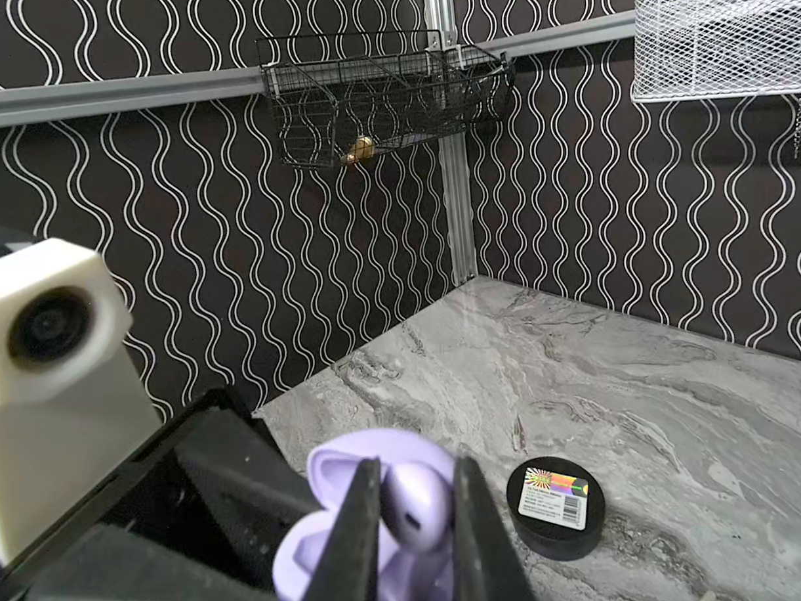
How far are the fingers' ends from the lilac earbud seen at (414, 489)? Answer: 1.0 centimeters
